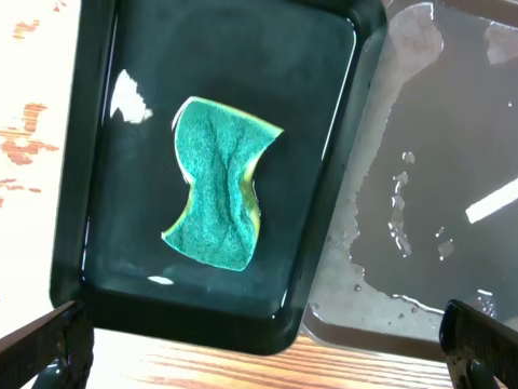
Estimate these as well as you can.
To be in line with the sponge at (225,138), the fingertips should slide 1.1 inches left.
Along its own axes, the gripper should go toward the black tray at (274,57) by 0.2 inches right and 2.0 inches up.
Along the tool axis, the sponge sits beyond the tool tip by 6.3 inches.
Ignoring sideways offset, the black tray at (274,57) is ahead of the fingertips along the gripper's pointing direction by 8.0 inches.
